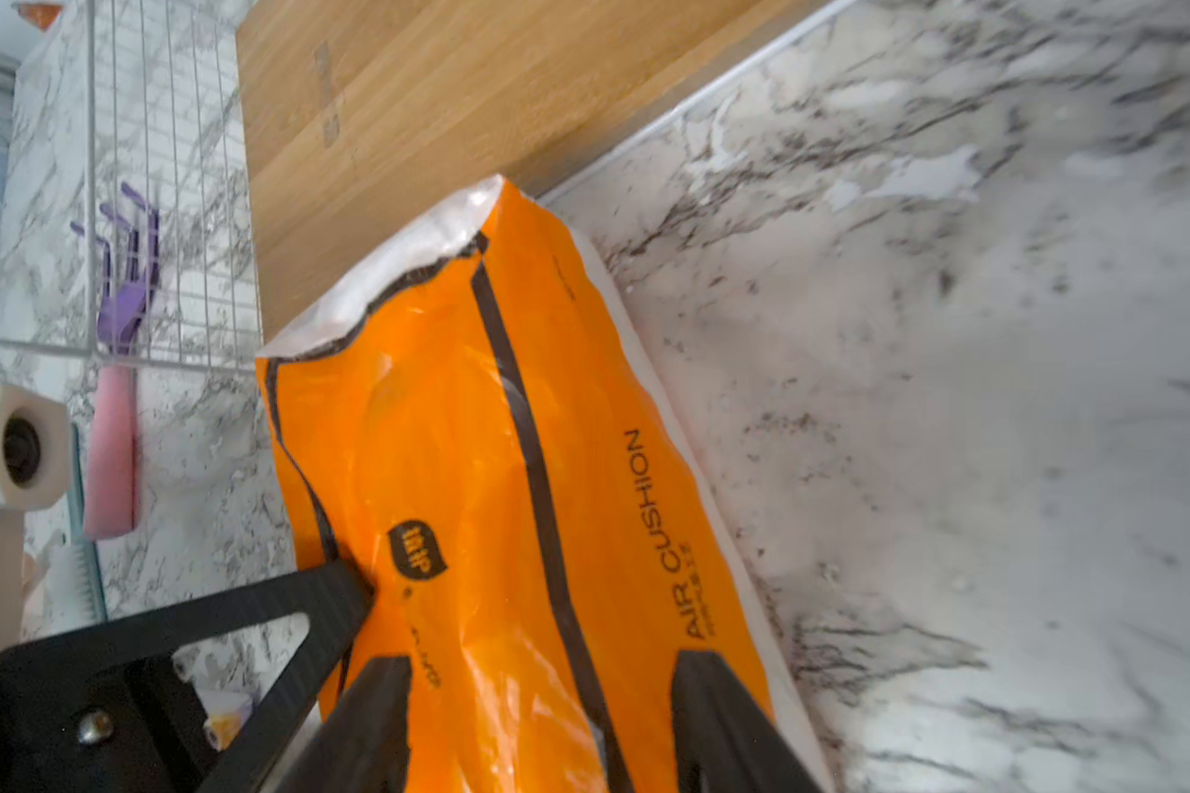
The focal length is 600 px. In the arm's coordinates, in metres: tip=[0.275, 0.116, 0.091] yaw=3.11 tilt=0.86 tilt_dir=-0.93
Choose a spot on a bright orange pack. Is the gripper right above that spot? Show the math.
Bright orange pack: pixel (487, 464)
Where the gripper would land: (592, 662)
Gap right in the image ≈ -0.022 m
Gap up in the image ≈ 0.033 m
Image right, in the arm's axes = (cos(yaw), sin(yaw)) = (cos(3.11), sin(3.11)) = (-1.000, 0.032)
Image up, in the arm's axes = (-sin(yaw), cos(yaw)) = (-0.032, -1.000)
Move = gap right × image right + gap up × image up = -0.022 × (-1.000, 0.032) + 0.033 × (-0.032, -1.000) = (0.021, -0.034) m
Goal = tip + move = (0.275, 0.116) + (0.021, -0.034) = (0.296, 0.082) m
Length of the move = √(0.021² + (-0.034)²) = 0.040 m
Lined up (within 0.02 m)? 0.040 ≥ 0.02, so no
